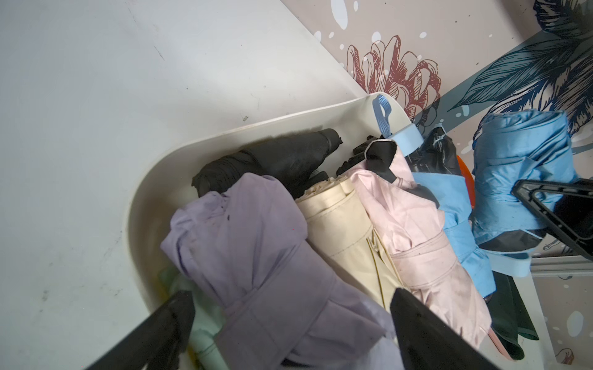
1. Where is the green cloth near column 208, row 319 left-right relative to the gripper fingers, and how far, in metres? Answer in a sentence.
The horizontal offset in the image from the tool tip to the green cloth near column 208, row 319 is 0.05 m to the left.
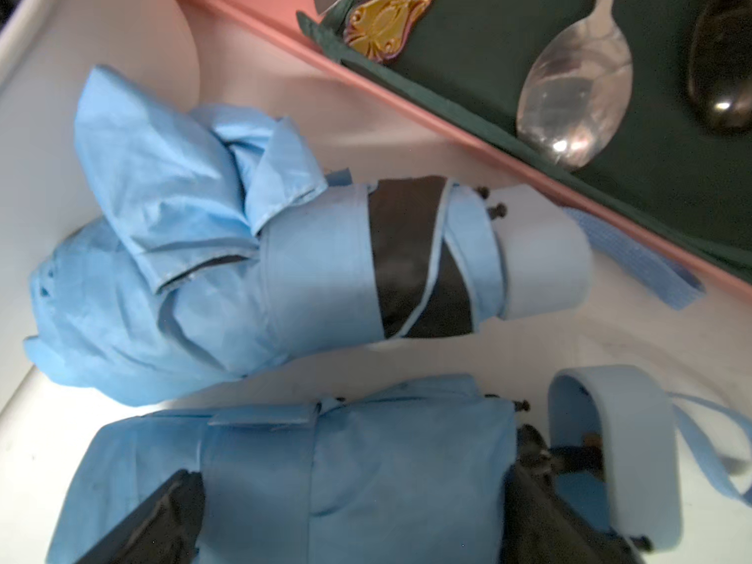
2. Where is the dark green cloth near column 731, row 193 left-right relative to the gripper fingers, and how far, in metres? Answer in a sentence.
The horizontal offset in the image from the tool tip to the dark green cloth near column 731, row 193 is 0.14 m to the right.
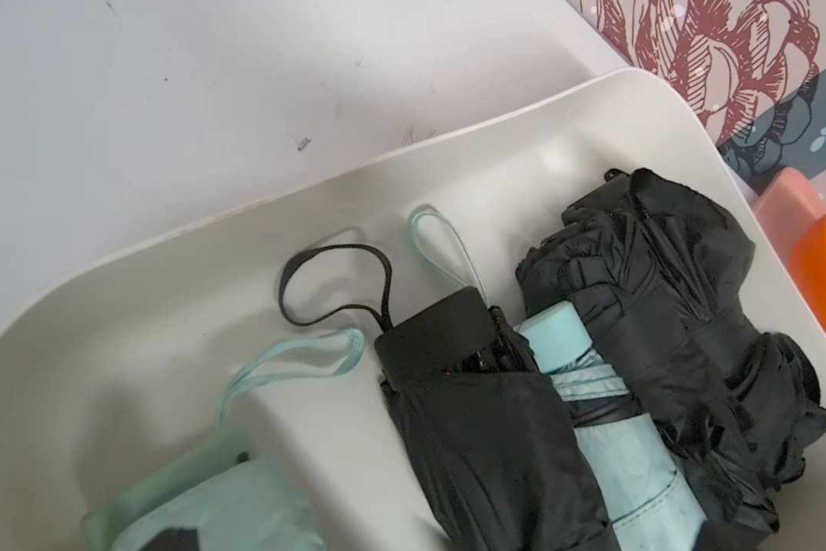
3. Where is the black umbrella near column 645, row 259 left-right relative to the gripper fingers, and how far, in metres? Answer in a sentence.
The horizontal offset in the image from the tool tip to the black umbrella near column 645, row 259 is 0.10 m to the right.
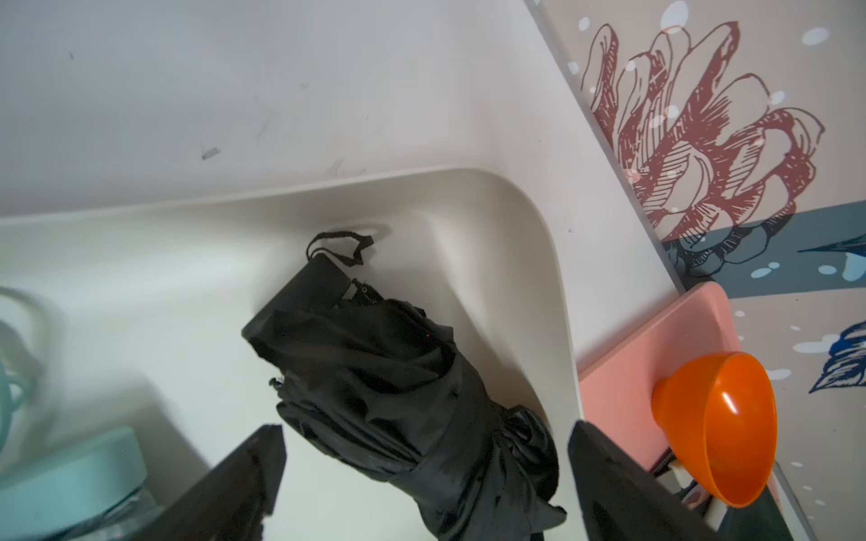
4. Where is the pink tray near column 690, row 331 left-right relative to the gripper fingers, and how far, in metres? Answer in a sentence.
The horizontal offset in the image from the tool tip to the pink tray near column 690, row 331 is 0.27 m to the right.
